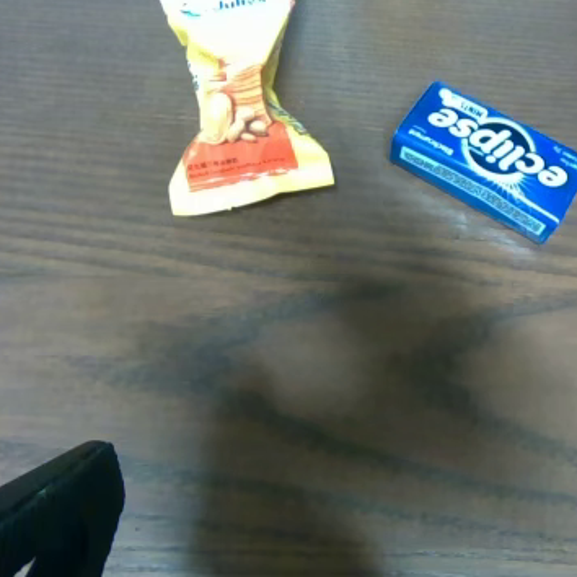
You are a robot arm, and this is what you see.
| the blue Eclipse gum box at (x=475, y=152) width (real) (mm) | 38 |
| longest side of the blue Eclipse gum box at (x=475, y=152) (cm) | 7.5 |
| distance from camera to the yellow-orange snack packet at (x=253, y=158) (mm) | 210 |
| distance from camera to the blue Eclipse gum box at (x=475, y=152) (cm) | 21.5 |
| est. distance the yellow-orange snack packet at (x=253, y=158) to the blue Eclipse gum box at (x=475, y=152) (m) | 0.089 |
